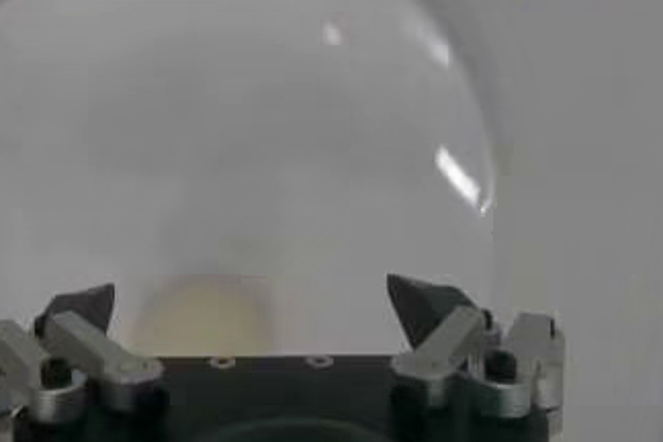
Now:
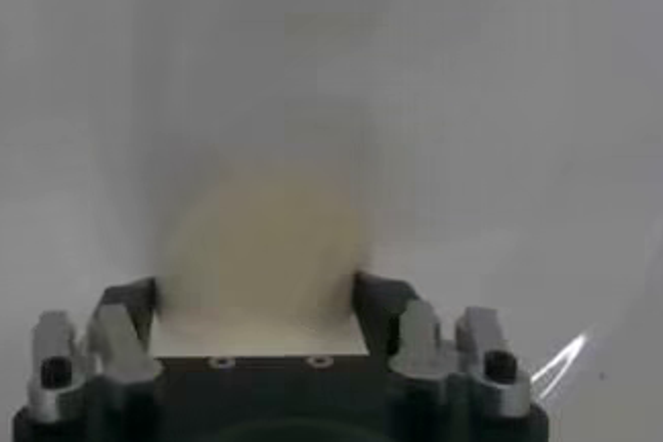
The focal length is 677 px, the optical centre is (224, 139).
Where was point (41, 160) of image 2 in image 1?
[65, 263]
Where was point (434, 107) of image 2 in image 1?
[322, 259]
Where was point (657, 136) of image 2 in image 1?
[468, 295]
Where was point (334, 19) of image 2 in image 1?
[264, 196]
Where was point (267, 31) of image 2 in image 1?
[220, 199]
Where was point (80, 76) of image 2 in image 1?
[99, 213]
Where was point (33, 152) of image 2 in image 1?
[61, 257]
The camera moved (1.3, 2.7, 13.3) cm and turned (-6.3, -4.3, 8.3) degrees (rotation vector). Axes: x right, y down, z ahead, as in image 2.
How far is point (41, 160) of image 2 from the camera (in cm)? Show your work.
Same point in image 1: (65, 263)
Lens distortion: small
Corrected for the turn = (65, 263) rotated by (6.3, 4.3, -8.3) degrees = (133, 204)
Parallax in x = 133 - 41 = 92 px
Pixels from centre = 133 - 224 = -91 px
Depth = (focal length * move right - pixels from centre * move ahead) / parallax = (677 * 1.3 - (-91) * 13.3) / 92 = (880.1 - (-1210.3)) / 92 = 2090.4 / 92 = 22.7 cm
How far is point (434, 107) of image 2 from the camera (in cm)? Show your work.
Same point in image 1: (322, 259)
Lens distortion: small
Corrected for the turn = (322, 259) rotated by (6.3, 4.3, -8.3) degrees = (384, 166)
Parallax in y = 166 - 107 = 59 px
Pixels from centre = 166 - 139 = 27 px
Depth = (focal length * move down - pixels from centre * move ahead) / parallax = (677 * 2.7 - 27 * 13.3) / 59 = (1827.9 - 359.1) / 59 = 1468.8 / 59 = 24.9 cm
